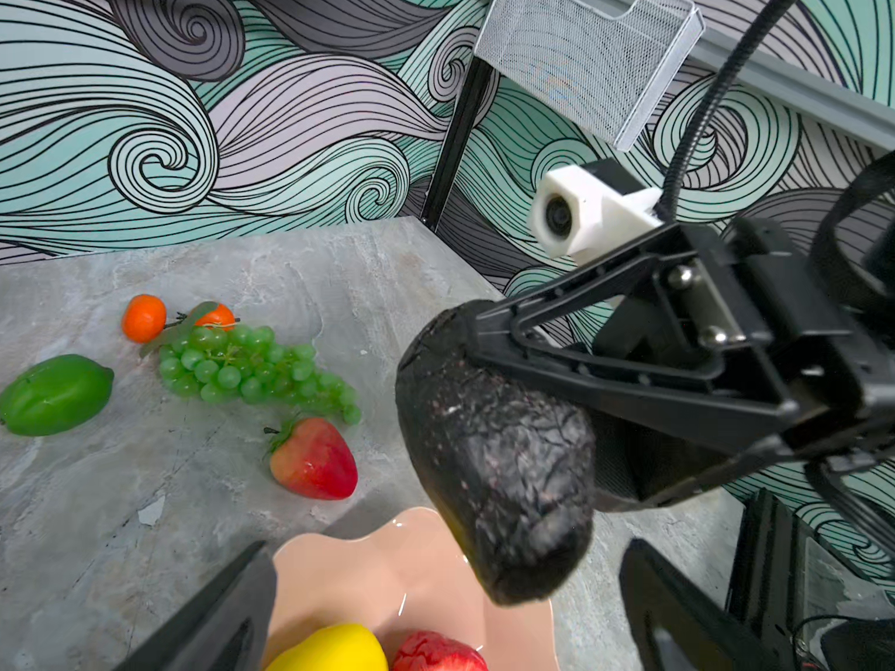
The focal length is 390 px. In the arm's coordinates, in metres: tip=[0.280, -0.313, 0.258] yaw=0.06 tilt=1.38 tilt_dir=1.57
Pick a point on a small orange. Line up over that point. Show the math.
Small orange: pixel (146, 314)
Spot straight below the gripper: below the picture
Offset right in the picture ≈ -0.225 m
Offset up in the picture ≈ 0.260 m
Picture right, in the arm's axes = (cos(yaw), sin(yaw)) = (cos(0.06), sin(0.06)) = (0.998, 0.060)
Picture up, in the arm's axes = (-sin(yaw), cos(yaw)) = (-0.060, 0.998)
Move = offset right × picture right + offset up × picture up = -0.225 × (0.998, 0.060) + 0.260 × (-0.060, 0.998) = (-0.240, 0.246) m
New position = tip + move = (0.280, -0.313) + (-0.240, 0.246) = (0.040, -0.067) m
Length of the move = √((-0.240)² + 0.246²) = 0.344 m
Already lined up (within 0.02 m)? 0.344 ≥ 0.02, so no
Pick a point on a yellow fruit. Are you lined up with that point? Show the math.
Yellow fruit: pixel (341, 647)
Spot straight below the gripper: below the picture
Offset right in the picture ≈ 0.001 m
Offset up in the picture ≈ 0.028 m
Picture right, in the arm's axes = (cos(yaw), sin(yaw)) = (cos(0.06), sin(0.06)) = (0.998, 0.060)
Picture up, in the arm's axes = (-sin(yaw), cos(yaw)) = (-0.060, 0.998)
Move = offset right × picture right + offset up × picture up = 0.001 × (0.998, 0.060) + 0.028 × (-0.060, 0.998) = (-0.001, 0.028) m
New position = tip + move = (0.280, -0.313) + (-0.001, 0.028) = (0.279, -0.285) m
Length of the move = √((-0.001)² + 0.028²) = 0.028 m
Lined up (within 0.02 m)? 0.028 ≥ 0.02, so no
